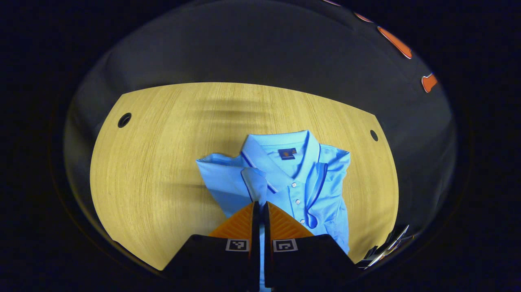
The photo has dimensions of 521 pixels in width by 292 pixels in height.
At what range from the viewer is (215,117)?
27.8cm

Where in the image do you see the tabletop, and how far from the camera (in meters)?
[162, 154], 0.215 meters

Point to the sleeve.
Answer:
[254, 182]

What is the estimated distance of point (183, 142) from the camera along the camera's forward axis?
0.237 m

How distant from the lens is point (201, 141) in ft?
0.807

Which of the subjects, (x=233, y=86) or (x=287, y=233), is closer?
(x=287, y=233)

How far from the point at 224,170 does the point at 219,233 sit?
124 mm

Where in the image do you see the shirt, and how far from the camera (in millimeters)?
[285, 182], 230 millimeters

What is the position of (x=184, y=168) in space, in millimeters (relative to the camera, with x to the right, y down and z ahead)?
(-143, 42, 214)

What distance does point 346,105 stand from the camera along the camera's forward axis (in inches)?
16.04

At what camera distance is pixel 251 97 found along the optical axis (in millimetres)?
328

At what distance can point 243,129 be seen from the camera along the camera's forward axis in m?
0.277

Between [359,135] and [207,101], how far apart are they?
0.483m

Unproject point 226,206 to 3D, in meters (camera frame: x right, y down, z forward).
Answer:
(-0.052, 0.103, 0.179)

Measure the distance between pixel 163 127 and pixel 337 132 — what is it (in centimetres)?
46.4

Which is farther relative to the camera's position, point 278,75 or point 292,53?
point 278,75

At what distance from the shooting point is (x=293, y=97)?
35.8 cm

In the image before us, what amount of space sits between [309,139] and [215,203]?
0.246 metres

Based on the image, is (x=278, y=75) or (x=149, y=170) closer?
(x=149, y=170)

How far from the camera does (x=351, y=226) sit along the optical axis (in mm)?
203
